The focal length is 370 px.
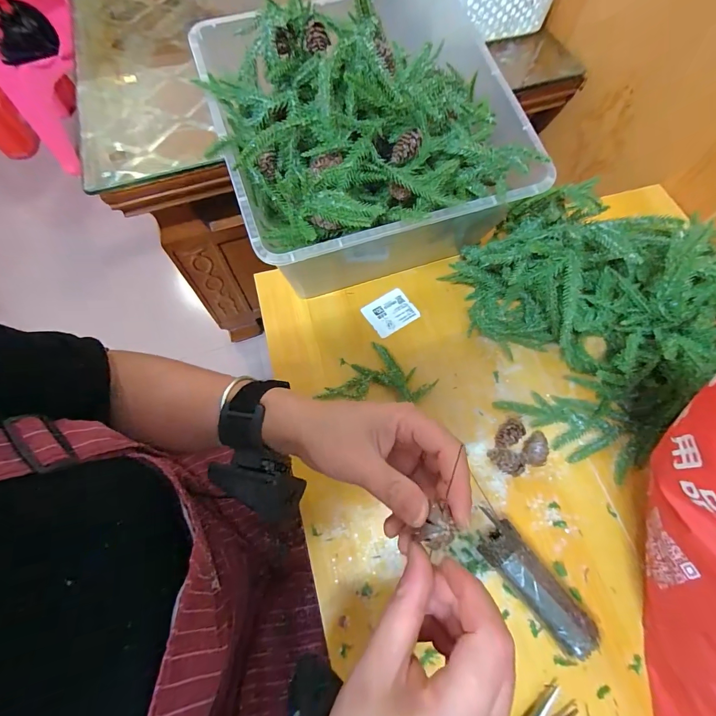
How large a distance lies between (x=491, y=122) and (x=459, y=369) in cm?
25.9

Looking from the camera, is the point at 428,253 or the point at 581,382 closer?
the point at 581,382

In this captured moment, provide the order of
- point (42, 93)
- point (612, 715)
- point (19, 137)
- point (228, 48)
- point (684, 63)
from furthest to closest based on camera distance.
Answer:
point (19, 137) → point (42, 93) → point (684, 63) → point (228, 48) → point (612, 715)

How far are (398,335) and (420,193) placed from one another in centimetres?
16.4

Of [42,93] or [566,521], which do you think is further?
[42,93]

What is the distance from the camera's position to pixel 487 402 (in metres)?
0.406

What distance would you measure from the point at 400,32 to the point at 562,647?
702mm

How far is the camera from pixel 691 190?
0.498 metres

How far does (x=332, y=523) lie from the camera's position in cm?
35.6

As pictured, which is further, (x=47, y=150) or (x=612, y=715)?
(x=47, y=150)

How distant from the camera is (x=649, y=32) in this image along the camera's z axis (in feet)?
1.756

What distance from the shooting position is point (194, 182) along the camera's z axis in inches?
21.29

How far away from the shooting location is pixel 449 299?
45.9 centimetres

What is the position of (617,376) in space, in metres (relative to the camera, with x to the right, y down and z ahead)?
(0.250, 0.017, 0.355)

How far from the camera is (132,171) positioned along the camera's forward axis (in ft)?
1.693

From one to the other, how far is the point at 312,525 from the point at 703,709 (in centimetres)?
32.0

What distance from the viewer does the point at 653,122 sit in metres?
0.549

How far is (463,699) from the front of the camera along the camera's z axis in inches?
5.45

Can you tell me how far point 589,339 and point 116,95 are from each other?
2.592ft

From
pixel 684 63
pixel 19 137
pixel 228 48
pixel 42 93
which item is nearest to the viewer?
pixel 228 48

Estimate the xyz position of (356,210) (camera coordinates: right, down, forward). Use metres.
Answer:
(-0.001, -0.125, 0.312)

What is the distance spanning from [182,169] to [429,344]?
420mm

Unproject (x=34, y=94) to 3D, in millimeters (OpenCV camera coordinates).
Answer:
(-1052, -859, 1199)
